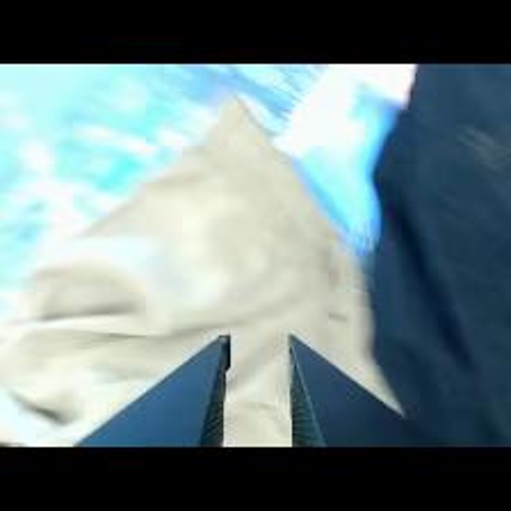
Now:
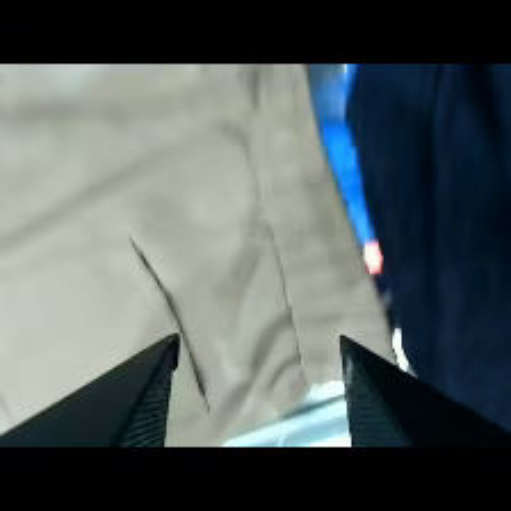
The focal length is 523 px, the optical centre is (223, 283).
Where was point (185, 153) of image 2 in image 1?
[250, 378]
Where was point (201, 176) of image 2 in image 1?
[263, 395]
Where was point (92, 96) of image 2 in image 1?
[181, 339]
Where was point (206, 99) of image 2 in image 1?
[264, 338]
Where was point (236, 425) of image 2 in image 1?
out of view
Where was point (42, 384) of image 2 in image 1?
out of view
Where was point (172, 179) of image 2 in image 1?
[240, 397]
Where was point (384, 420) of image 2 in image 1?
on the gripper
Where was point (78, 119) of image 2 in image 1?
[171, 356]
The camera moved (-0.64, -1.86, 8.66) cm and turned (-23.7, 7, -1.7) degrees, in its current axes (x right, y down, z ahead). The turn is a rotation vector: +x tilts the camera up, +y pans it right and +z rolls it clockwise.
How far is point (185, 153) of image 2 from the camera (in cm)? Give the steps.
In image 1: (250, 378)
Lens distortion: small
With the camera's turn undone = (250, 378) rotated by (23.7, -7, 1.7) degrees = (185, 158)
Disparity in y = 158 - 153 = 5 px, too small to triangulate
Depth by eye ≈ 28.8 cm
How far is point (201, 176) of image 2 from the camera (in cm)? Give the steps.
In image 1: (263, 395)
Lens distortion: small
With the camera's turn undone = (263, 395) rotated by (23.7, -7, 1.7) degrees = (198, 175)
Disparity in x = 198 - 201 = -3 px, too small to triangulate
Depth by eye ≈ 28.9 cm
